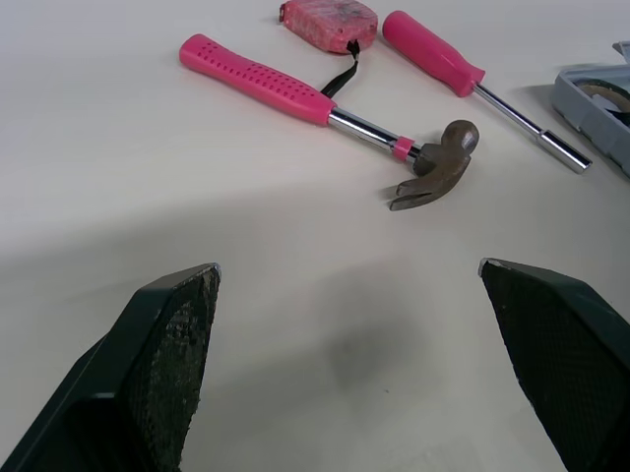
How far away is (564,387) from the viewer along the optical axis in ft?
0.231

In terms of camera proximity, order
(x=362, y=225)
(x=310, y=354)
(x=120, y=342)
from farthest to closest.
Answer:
(x=362, y=225) > (x=310, y=354) > (x=120, y=342)

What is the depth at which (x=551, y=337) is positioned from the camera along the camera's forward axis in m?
0.074

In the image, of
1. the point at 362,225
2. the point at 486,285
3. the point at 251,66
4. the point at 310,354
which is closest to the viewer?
the point at 486,285

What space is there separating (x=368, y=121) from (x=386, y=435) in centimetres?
14.8

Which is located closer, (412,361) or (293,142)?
(412,361)

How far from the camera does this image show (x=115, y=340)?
0.062 meters

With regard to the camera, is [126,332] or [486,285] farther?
[486,285]

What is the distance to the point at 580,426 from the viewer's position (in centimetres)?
6.7

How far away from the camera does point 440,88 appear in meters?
0.256

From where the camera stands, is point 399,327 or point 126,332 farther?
point 399,327

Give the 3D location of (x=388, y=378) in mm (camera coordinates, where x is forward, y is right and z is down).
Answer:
(129, 23, 47)

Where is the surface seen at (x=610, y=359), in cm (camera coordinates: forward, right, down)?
(5.9, 4.5, 1.9)

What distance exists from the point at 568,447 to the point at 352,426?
0.205ft

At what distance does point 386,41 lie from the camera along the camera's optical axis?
0.287 meters

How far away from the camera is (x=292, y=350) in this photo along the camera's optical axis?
0.129 meters

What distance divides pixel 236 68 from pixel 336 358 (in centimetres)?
16.6

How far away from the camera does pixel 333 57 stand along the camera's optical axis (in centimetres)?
26.0

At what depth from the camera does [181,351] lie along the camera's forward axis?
0.242ft

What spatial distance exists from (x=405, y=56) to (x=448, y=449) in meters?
0.252

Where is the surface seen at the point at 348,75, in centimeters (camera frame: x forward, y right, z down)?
(23.2, 1.8, -9.7)

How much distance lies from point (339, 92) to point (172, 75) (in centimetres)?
9.5

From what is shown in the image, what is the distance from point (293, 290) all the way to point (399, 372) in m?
0.046
